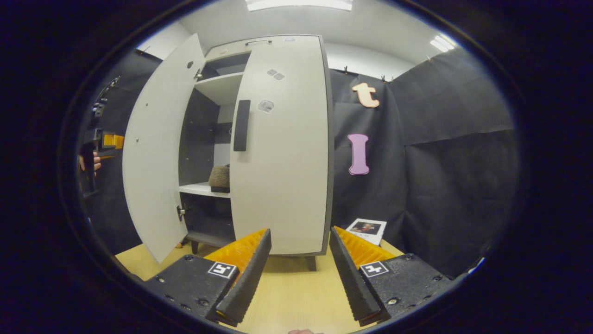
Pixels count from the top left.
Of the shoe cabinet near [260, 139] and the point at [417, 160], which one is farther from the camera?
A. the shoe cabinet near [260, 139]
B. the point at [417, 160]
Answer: B
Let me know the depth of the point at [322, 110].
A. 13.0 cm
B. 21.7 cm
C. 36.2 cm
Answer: C
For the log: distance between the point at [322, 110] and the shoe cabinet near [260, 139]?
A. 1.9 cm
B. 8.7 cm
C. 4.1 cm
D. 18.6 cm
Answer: D
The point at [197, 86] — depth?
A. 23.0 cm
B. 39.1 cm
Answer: B
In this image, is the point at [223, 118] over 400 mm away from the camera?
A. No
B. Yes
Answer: B
